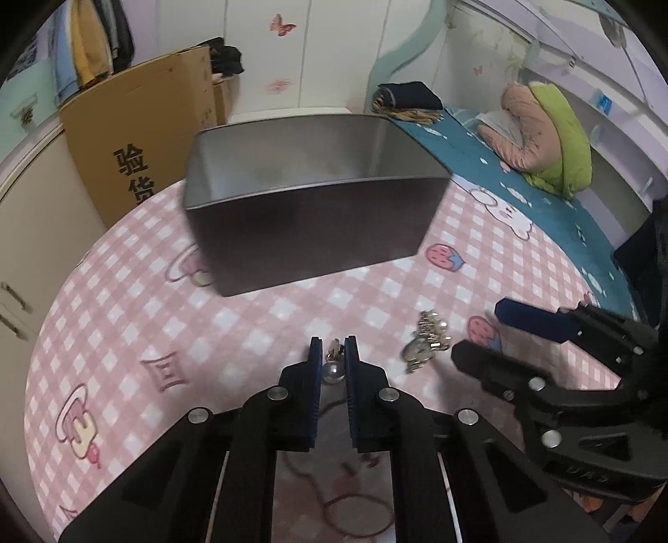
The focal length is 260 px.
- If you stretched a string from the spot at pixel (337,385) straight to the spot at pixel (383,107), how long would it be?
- 138cm
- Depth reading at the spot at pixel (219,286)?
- 14cm
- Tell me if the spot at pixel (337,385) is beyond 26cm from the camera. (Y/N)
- N
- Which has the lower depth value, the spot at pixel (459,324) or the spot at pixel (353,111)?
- the spot at pixel (459,324)
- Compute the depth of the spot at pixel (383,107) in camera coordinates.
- 110cm
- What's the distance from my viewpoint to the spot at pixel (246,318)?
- 14cm
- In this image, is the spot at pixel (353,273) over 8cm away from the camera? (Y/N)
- Y
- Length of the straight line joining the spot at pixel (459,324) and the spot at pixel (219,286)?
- 15cm
